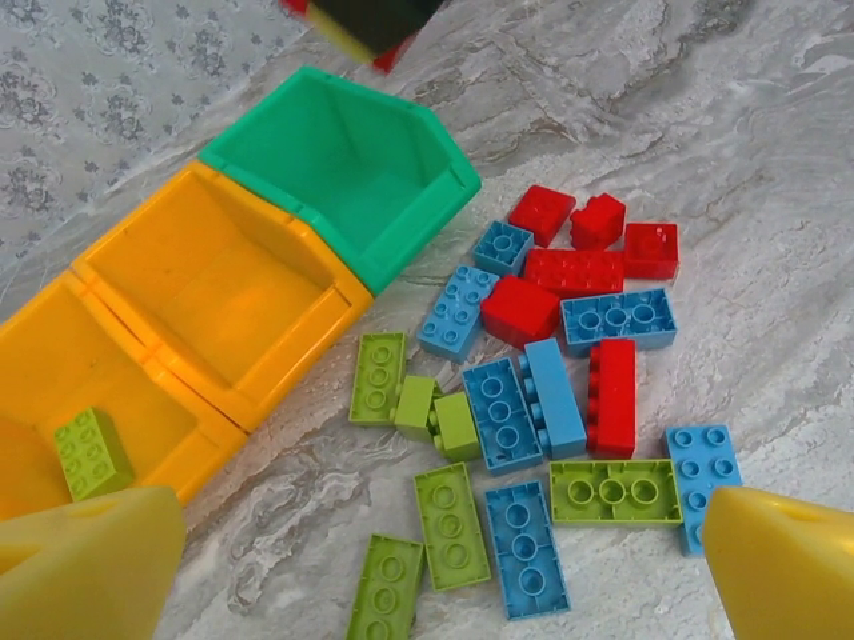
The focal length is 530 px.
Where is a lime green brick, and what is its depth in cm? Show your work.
Location: (458, 443)
Opposite edges: (444, 397), (461, 460)
Span in pixels = √((461 - 444)² + (460 - 397)²) = 65 px
Actual span ≈ 3.7 cm
Distance = focal length × actual span / span in pixels = 530 × 3.7 / 65 = 30.2 cm
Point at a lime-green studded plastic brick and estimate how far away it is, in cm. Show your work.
Location: (458, 560)
Opposite edges: (435, 470), (463, 585)
Span in pixels = √((463 - 435)² + (585 - 470)²) = 118 px
Actual span ≈ 6.3 cm
Distance = focal length × actual span / span in pixels = 530 × 6.3 / 118 = 28.3 cm
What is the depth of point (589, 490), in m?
0.279
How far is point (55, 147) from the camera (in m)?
0.508
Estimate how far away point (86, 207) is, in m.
0.535
